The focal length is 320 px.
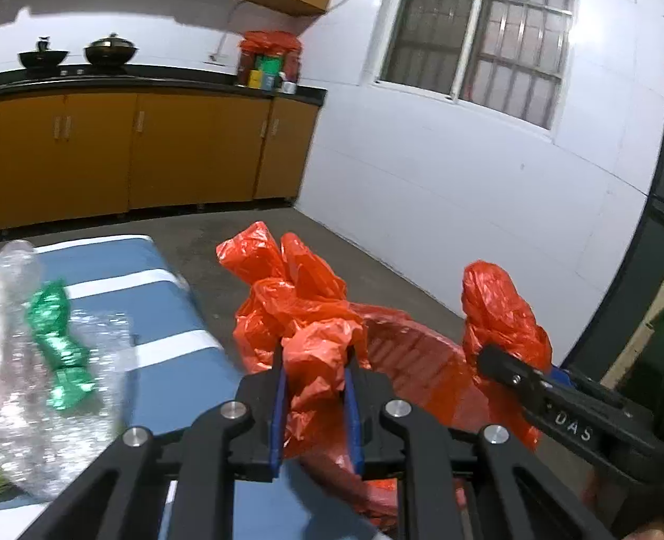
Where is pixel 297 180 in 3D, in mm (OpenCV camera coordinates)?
(-230, -599, 2088)

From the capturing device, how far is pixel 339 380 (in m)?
0.10

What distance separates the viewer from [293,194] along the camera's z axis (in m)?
2.14

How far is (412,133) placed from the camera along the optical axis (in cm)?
151.4

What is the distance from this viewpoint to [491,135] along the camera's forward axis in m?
1.23

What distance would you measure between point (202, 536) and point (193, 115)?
5.696ft

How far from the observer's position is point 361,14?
60.11 inches

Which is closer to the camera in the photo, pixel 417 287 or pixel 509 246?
pixel 509 246

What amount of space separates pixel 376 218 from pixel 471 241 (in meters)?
0.56

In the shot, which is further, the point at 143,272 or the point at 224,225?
the point at 224,225

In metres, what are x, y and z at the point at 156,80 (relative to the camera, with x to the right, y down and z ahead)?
(-0.818, -0.905, 1.170)

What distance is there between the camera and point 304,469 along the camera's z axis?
20.7 centimetres

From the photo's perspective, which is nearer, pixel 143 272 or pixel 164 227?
pixel 143 272

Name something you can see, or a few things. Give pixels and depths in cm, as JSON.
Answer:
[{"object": "crumpled red plastic bag", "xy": [297, 305], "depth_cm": 12.2}, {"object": "green wrapper", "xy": [60, 347], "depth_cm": 16.9}, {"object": "blue-and-white striped table", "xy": [170, 311], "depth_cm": 32.0}, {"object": "red bin", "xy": [417, 363], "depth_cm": 42.3}]

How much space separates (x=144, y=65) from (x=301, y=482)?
2.17m

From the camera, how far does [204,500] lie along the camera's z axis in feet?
0.15

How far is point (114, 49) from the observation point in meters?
1.02

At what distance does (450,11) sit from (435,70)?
42.8cm
